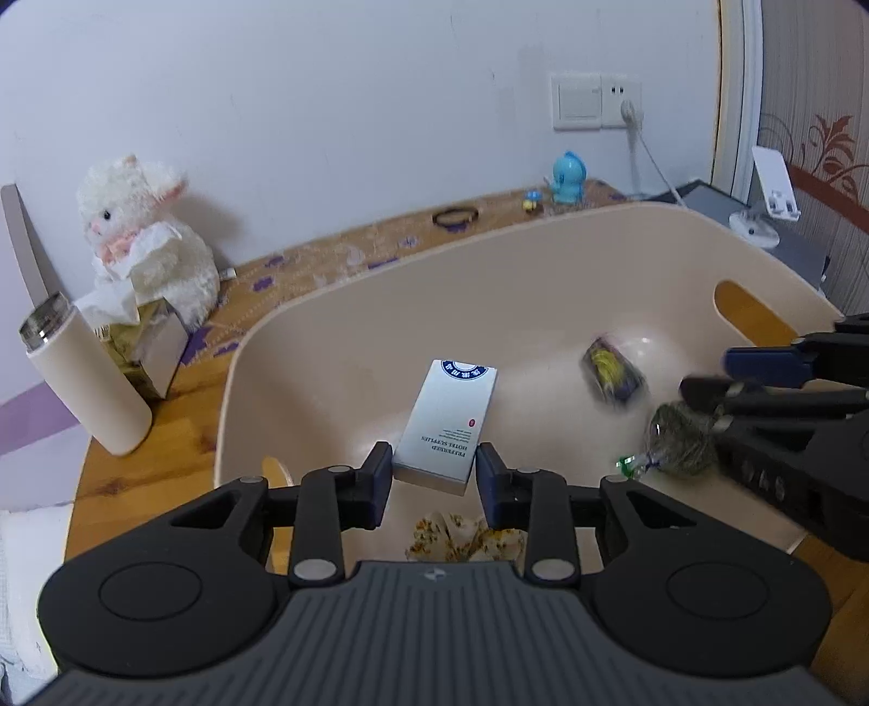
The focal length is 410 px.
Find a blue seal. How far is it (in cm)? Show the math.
Pixel: (464, 370)
Opposite edges: (441, 367), (483, 374)
Apparent size = √((483 - 441)² + (374 - 367)²) = 43 px
True size ≈ 1.9 cm
Distance from the camera = focal length × true size / apparent size = 410 × 1.9 / 43 = 18.1 cm
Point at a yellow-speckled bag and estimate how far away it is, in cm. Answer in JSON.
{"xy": [466, 537], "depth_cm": 19.0}
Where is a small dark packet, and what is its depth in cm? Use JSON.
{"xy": [614, 374], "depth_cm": 25.2}
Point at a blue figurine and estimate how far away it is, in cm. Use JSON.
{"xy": [568, 177], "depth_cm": 48.7}
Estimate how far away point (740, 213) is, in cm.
51.4
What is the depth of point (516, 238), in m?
0.226
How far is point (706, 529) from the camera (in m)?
0.062
